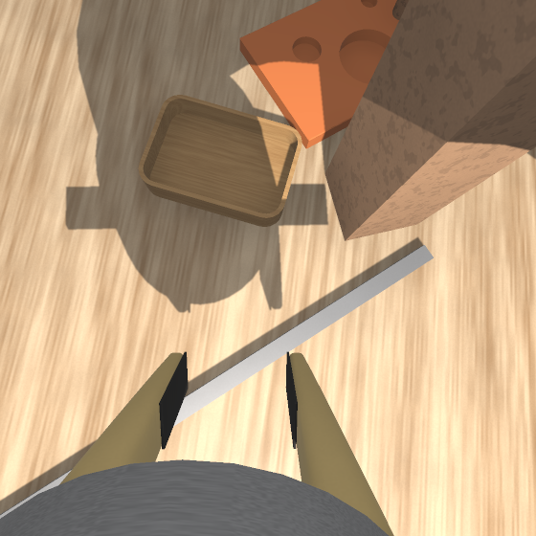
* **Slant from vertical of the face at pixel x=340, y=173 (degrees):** 0
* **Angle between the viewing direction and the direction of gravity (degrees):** 12
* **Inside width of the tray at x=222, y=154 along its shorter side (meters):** 0.052
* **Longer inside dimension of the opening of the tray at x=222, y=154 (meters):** 0.076
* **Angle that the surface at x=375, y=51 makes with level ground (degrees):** 0
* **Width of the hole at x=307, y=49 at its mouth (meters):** 0.018
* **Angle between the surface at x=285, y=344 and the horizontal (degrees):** 0
